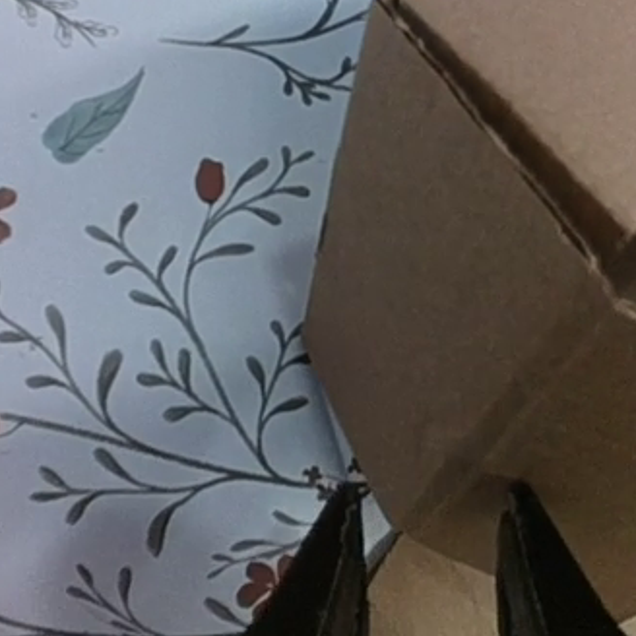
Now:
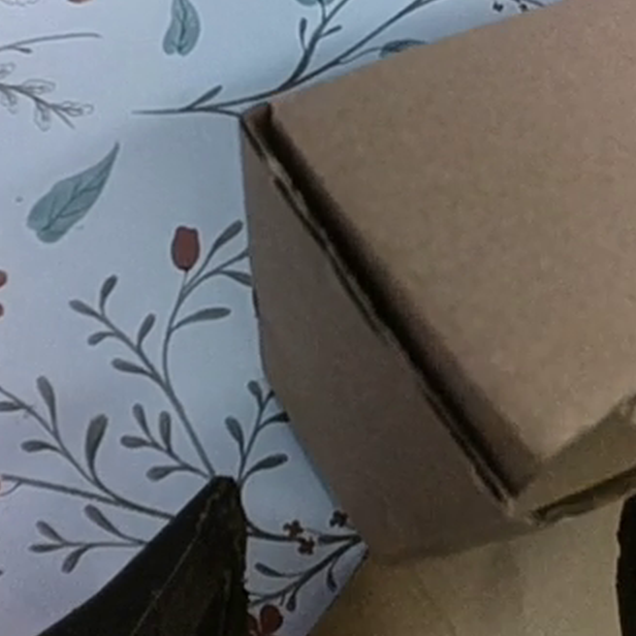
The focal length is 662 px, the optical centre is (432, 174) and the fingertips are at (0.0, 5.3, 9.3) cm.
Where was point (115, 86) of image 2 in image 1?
[141, 11]
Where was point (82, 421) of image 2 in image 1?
[95, 356]
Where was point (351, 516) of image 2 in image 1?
[367, 460]
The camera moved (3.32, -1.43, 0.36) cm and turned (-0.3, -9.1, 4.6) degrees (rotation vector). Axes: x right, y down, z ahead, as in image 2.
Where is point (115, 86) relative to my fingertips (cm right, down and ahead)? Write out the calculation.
Match in image 1: (141, 11)
Lens distortion: large, but it mostly cancels out here
Without the rotation = (141, 11) rotated by (0.3, 9.1, -4.6) degrees = (248, 35)
Parallax in x = 248 - 115 = 133 px
Pixels from centre = 248 - 432 = -184 px
Depth = (focal length * move right - pixels from centre * move ahead) / parallax = (662 * 3.32 - (-184) * 0.36) / 133 = (2197.84 - (-66.24)) / 133 = 2264.08 / 133 = 17.0 cm
Right of the camera ~ -8.8 cm
Down from the camera ~ -2.5 cm
Offset = (right, down, depth) - fingertips = (-8.8, -2.5, 17.0) - (0.0, 5.3, 9.3) = (-8.8, -7.8, 7.7) cm
Between the fingers? no
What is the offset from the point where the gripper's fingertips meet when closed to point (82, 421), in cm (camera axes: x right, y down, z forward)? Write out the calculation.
Match in image 1: (95, 356)
Lens distortion: too large to triangulate
Depth by eye ~ 13.2 cm
Right of the camera ~ -8.1 cm
Down from the camera ~ 5.7 cm
Offset = (right, down, depth) - fingertips = (-8.1, 5.7, 13.2) - (0.0, 5.3, 9.3) = (-8.1, 0.4, 3.9) cm
Between the fingers? no
